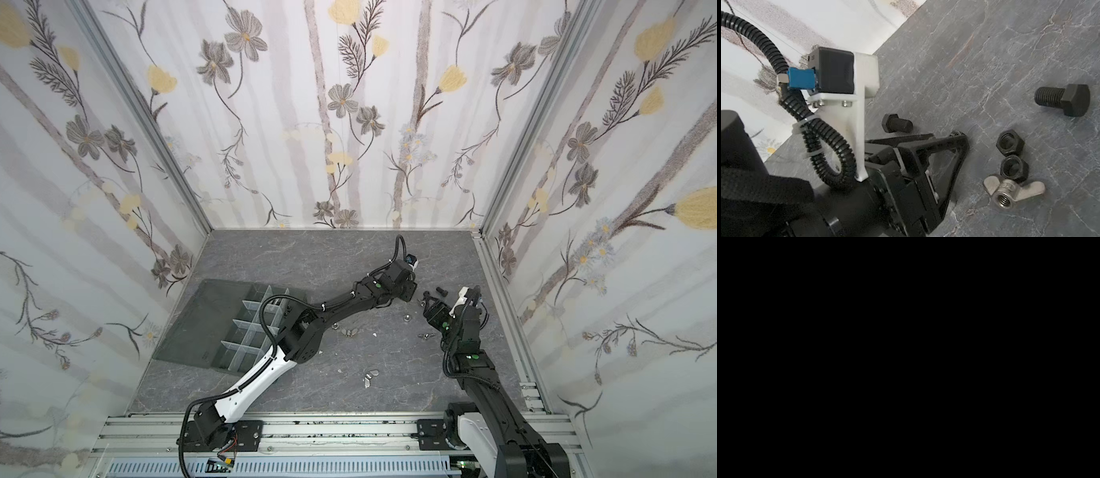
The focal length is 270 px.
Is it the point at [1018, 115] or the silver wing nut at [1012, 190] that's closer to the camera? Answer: The silver wing nut at [1012, 190]
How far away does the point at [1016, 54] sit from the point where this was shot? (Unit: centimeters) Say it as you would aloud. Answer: Twenty-eight centimetres
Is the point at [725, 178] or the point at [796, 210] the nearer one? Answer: The point at [725, 178]
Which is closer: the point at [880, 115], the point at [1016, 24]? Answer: The point at [1016, 24]
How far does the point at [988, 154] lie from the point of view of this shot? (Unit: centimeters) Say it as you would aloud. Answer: Twenty-five centimetres
